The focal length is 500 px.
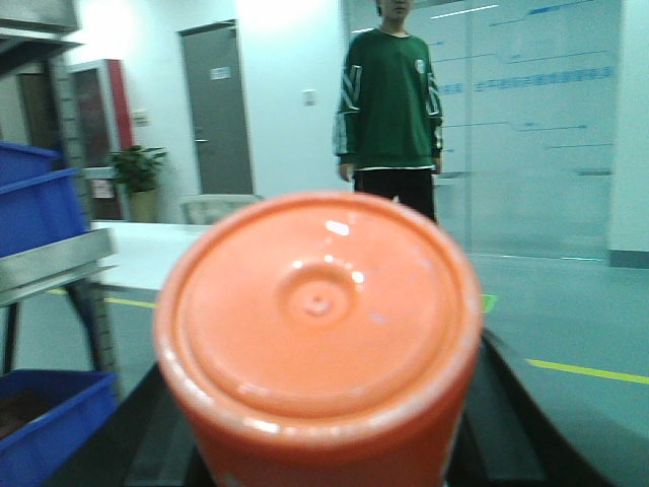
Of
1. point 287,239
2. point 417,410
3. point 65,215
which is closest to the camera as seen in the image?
point 417,410

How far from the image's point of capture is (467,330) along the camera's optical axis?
7.4cm

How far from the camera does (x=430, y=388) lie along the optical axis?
69mm

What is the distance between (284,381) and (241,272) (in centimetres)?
2.1

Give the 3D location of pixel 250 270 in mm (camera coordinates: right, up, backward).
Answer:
(-12, -7, -85)

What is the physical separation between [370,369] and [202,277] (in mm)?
33

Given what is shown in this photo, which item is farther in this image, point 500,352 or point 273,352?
point 500,352

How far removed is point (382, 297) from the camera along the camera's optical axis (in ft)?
0.262

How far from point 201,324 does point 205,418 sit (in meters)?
0.015

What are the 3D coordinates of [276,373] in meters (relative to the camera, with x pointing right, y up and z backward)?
(-0.007, -0.021, -0.072)

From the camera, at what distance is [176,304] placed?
8.2 centimetres

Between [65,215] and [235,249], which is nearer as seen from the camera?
[235,249]

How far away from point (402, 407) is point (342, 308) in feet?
0.059

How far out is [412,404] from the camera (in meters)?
0.068

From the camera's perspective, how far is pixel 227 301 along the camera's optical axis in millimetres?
81

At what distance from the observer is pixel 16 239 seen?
965 millimetres

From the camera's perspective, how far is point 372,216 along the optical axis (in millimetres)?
89

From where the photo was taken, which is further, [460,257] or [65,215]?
[65,215]

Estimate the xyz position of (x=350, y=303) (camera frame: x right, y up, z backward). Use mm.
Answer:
(4, -12, -80)

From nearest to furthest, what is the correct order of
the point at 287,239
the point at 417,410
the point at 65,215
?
the point at 417,410 → the point at 287,239 → the point at 65,215

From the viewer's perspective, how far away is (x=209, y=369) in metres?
0.073

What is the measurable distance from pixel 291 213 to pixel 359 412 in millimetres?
38

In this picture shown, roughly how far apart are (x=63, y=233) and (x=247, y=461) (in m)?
1.060
